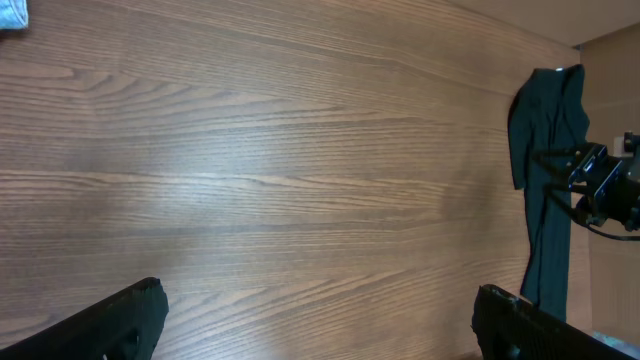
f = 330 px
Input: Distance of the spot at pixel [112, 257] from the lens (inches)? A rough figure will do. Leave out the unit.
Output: 15
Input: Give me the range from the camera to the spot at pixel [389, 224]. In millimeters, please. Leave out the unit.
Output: 579
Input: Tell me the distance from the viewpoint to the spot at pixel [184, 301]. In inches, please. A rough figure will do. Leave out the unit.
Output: 17
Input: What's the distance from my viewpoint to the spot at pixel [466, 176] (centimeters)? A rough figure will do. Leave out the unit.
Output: 67
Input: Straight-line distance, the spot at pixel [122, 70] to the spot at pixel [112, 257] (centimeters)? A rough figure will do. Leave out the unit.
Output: 23
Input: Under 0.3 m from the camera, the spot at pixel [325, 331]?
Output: no
